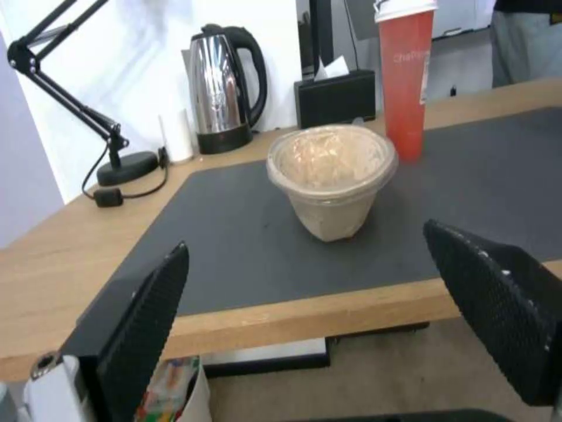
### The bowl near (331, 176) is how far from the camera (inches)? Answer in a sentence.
From where the picture was taken, the bowl near (331, 176) is about 15.9in away.

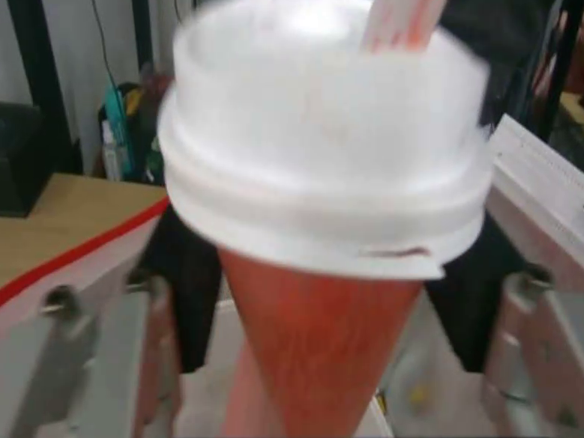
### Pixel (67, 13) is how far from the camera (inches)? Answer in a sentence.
From where the picture was taken, pixel (67, 13) is about 31.7in away.

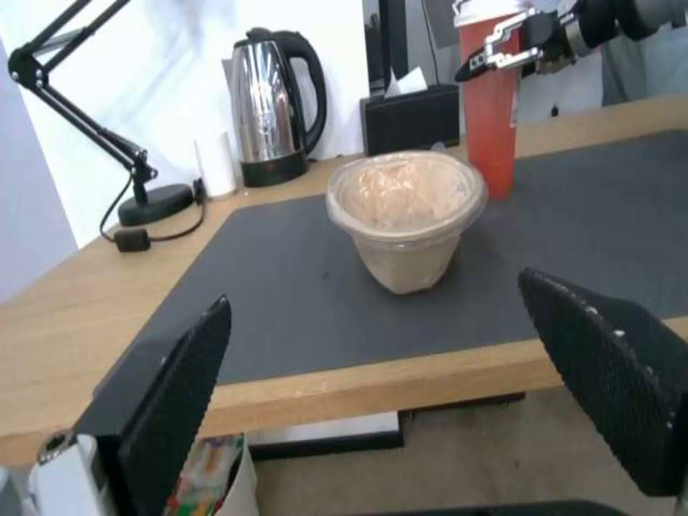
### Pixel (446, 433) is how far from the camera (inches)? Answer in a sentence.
From where the picture was taken, pixel (446, 433) is about 46.6in away.

